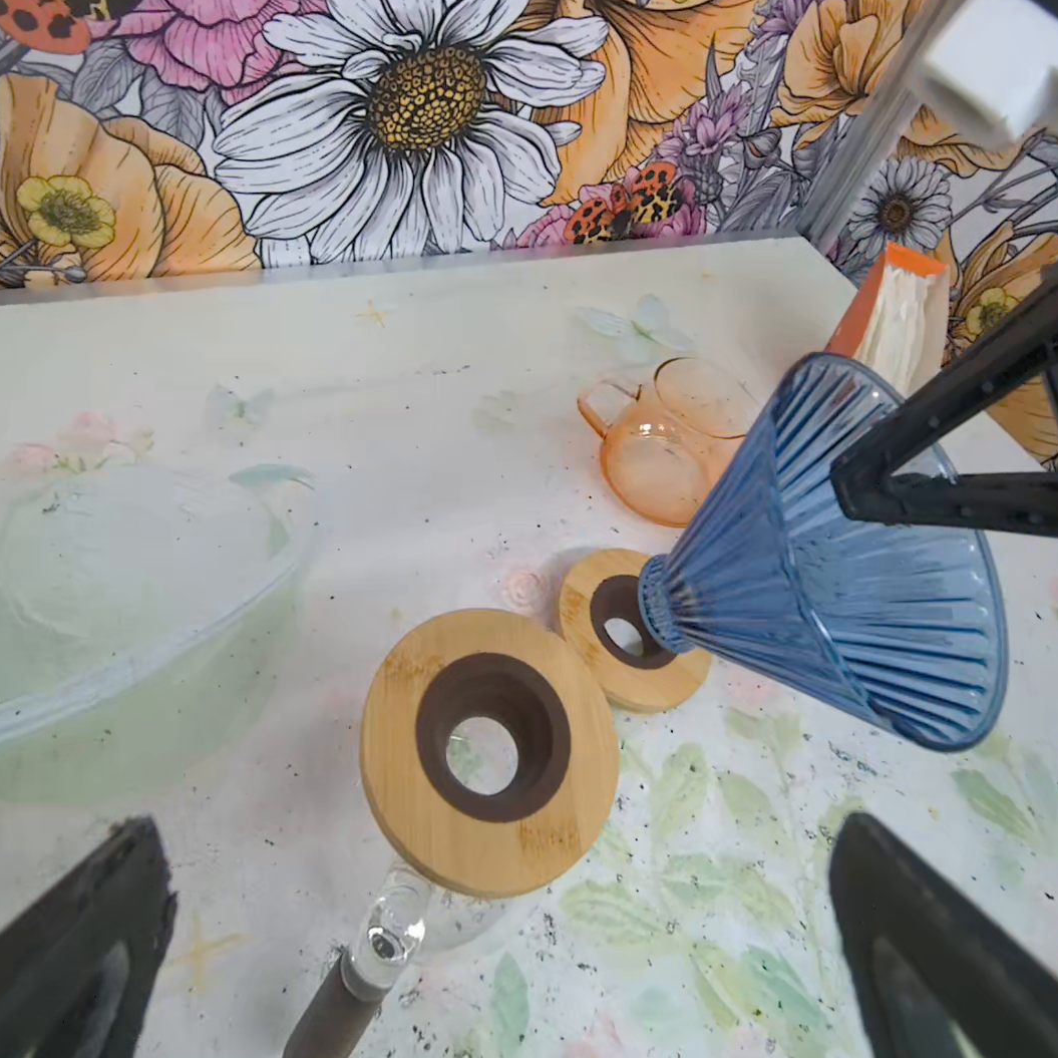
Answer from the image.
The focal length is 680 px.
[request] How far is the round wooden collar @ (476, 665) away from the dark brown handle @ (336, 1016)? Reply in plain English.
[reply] It comes to 11.9 cm.
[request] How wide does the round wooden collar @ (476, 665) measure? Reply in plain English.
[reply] Roughly 9.8 cm.
